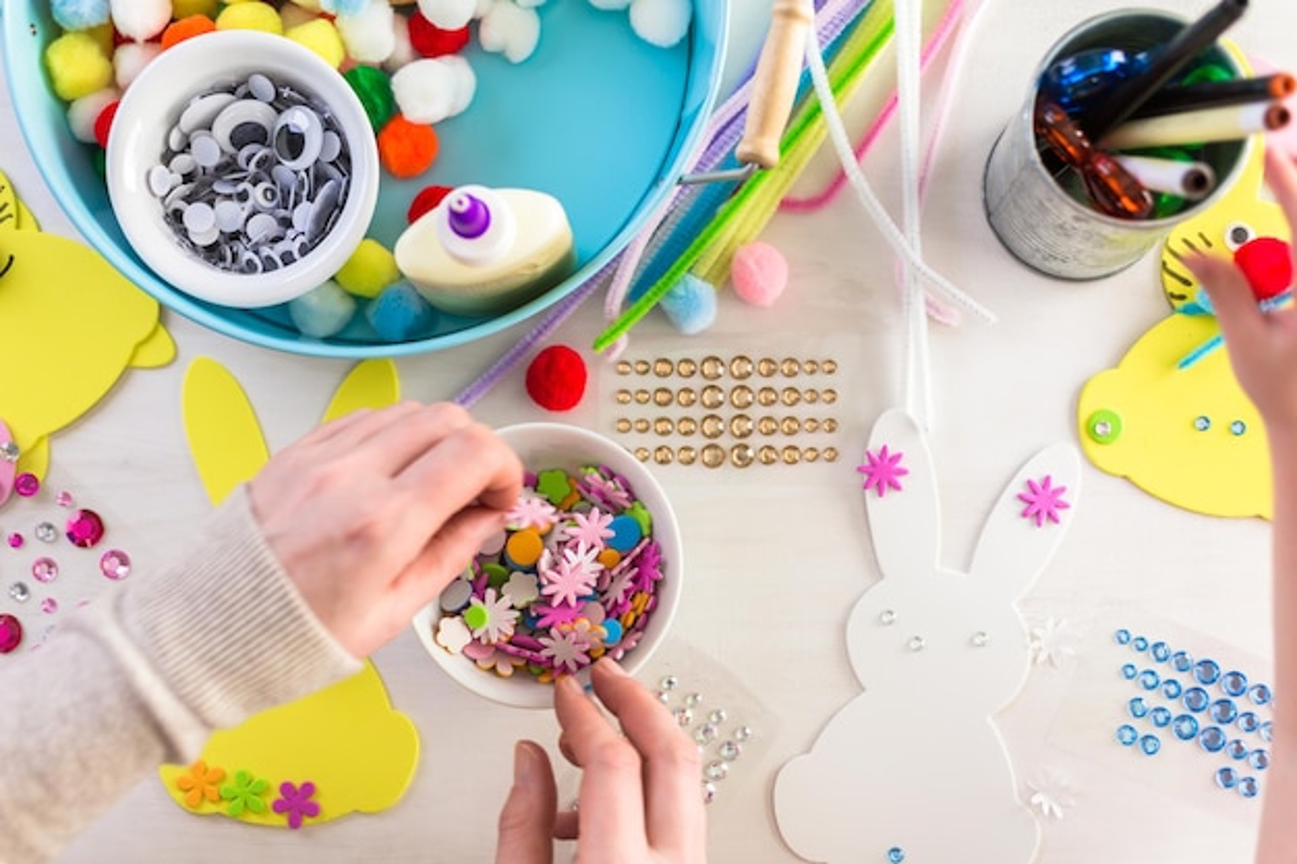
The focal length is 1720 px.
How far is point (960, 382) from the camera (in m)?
0.618
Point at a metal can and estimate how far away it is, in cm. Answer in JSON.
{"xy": [1057, 208], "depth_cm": 56.4}
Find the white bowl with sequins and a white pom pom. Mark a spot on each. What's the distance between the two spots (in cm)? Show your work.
White bowl with sequins: at (664, 531), depth ≈ 57.5 cm
White pom pom: at (434, 88), depth ≈ 59.8 cm
Gap in the image plane ≈ 17.3 cm
Depth gap = 59.8 - 57.5 = 2.3 cm
Straight-line distance = √(gap in the image plane² + depth gap²) = √(17.3² + 2.3²) = 17.5 cm
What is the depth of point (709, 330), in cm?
62.2
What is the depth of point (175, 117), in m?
0.578
